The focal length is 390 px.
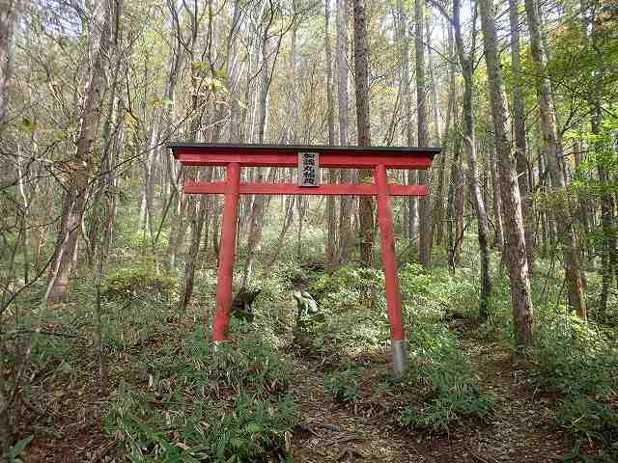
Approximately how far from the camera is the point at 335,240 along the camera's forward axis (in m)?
11.5

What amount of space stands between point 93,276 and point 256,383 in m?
5.01

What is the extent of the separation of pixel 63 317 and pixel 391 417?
439 cm

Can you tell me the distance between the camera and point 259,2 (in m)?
8.42

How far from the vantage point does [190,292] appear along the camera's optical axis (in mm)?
6613

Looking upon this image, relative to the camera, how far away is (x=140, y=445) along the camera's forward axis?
2.92 metres

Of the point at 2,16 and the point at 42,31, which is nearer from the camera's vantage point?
the point at 2,16

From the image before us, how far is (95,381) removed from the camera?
3.87m

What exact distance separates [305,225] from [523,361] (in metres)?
15.4

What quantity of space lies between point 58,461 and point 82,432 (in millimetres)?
325

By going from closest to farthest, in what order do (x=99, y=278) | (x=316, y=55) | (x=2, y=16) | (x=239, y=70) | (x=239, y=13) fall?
(x=2, y=16) → (x=99, y=278) → (x=239, y=13) → (x=239, y=70) → (x=316, y=55)

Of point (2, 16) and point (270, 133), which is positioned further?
point (270, 133)

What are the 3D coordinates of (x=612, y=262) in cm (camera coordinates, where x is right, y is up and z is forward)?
(500, -52, 638)

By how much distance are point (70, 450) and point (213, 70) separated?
4.96m

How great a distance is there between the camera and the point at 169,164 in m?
8.20

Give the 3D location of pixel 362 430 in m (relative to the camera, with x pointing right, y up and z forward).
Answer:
(0.55, -2.04, 3.97)

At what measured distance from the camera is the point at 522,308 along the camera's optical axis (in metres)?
5.29

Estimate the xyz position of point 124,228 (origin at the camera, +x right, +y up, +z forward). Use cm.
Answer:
(-696, 13, 1459)

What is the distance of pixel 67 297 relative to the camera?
6.66 metres

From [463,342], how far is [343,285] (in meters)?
2.52

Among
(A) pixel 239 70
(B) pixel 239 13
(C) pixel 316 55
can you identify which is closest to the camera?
(B) pixel 239 13

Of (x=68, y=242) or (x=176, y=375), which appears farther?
(x=68, y=242)

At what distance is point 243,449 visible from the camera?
3018 millimetres
